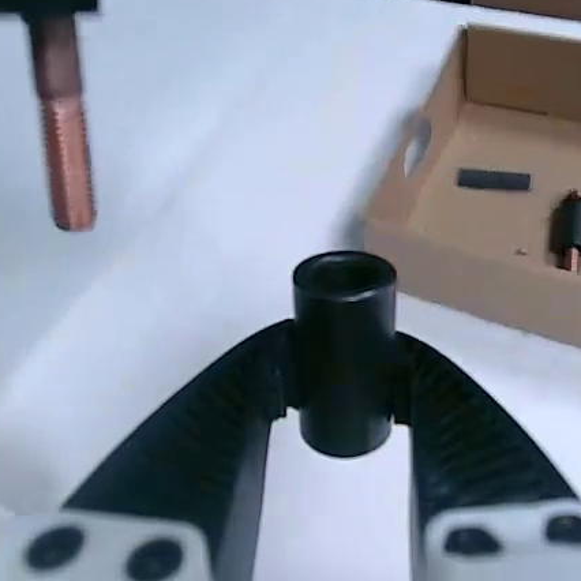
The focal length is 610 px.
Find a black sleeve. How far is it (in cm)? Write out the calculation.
Pixel: (343, 337)
Endpoints: (333, 253), (349, 457)
Apparent span = √((349 - 333)² + (457 - 253)²) = 205 px
Real span ≈ 4.6 cm
Distance = focal length × real span / apparent span = 610 × 4.6 / 205 = 13.7 cm
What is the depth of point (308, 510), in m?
0.32
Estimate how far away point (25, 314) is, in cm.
42.2
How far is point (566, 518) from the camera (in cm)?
8.2
